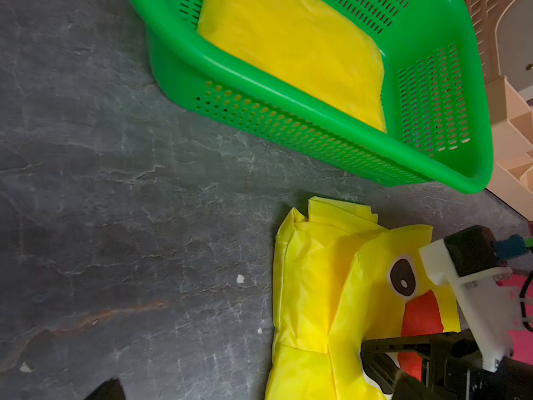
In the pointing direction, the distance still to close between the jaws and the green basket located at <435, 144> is 0.285 meters.
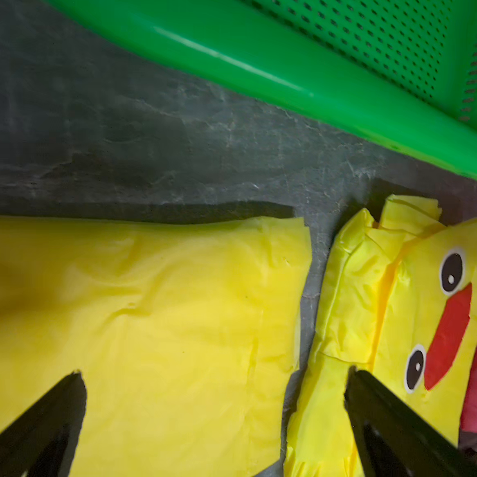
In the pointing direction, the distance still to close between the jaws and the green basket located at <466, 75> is 0.209 meters.
